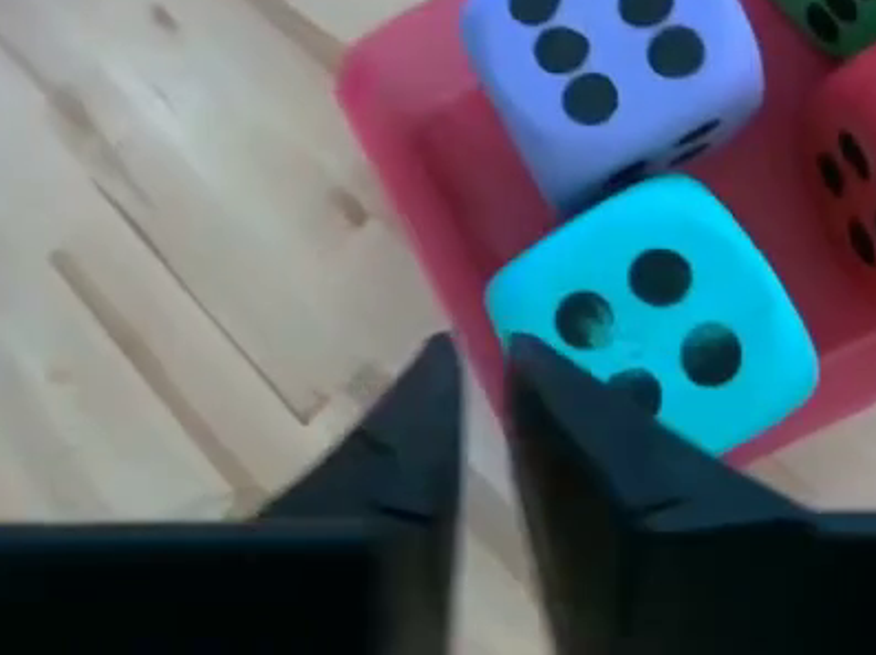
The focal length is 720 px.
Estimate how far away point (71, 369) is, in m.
0.348
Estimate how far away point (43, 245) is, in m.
0.361
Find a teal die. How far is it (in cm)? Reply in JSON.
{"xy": [645, 290], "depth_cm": 21.0}
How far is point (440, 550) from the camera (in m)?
0.066
